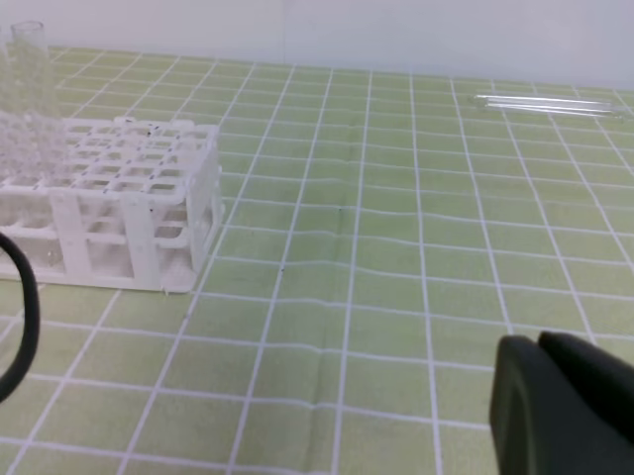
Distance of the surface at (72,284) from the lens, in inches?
The camera is 14.3 inches from the surface at (72,284).
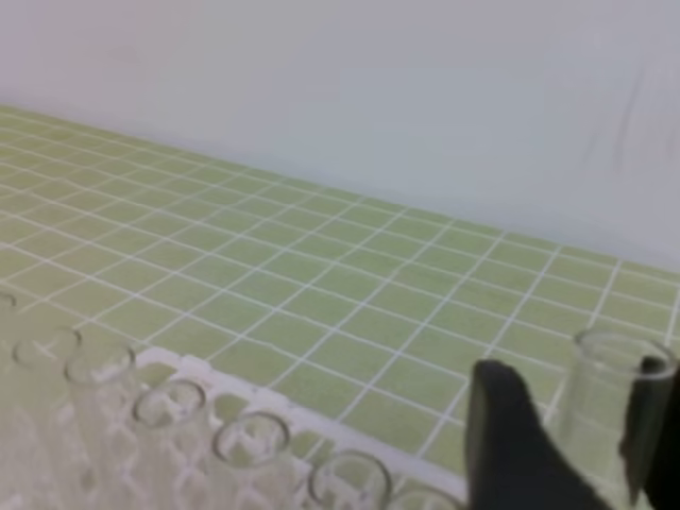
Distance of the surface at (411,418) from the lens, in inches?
The camera is 14.1 inches from the surface at (411,418).
